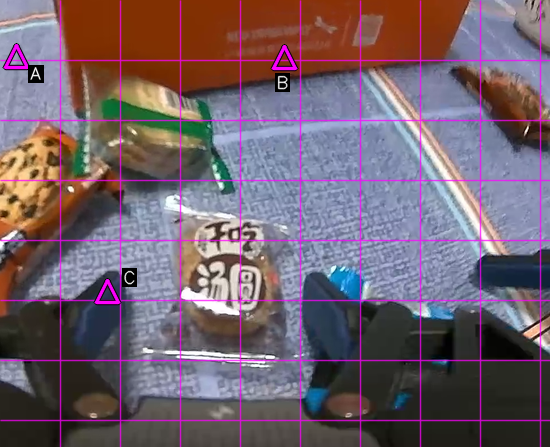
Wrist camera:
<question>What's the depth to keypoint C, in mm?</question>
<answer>123 millimeters</answer>
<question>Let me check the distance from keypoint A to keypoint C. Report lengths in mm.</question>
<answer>217 millimeters</answer>
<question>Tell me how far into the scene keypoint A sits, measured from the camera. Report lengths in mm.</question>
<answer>239 millimeters</answer>
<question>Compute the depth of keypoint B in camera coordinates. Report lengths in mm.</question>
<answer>242 millimeters</answer>
